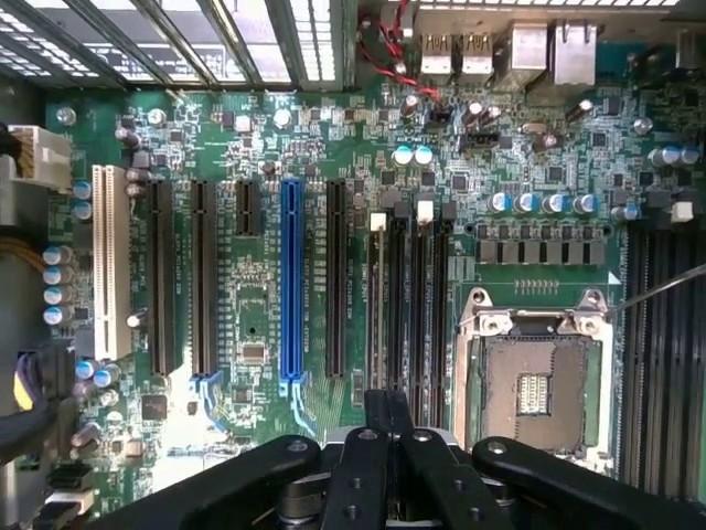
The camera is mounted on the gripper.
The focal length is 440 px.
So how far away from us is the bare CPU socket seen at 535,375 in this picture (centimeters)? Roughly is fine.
~21 centimeters
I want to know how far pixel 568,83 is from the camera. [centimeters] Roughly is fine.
~18 centimeters
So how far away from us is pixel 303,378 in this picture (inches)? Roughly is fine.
~8 inches
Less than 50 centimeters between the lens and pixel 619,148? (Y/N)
Y
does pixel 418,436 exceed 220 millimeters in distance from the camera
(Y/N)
N
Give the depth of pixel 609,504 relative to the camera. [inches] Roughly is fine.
~3 inches
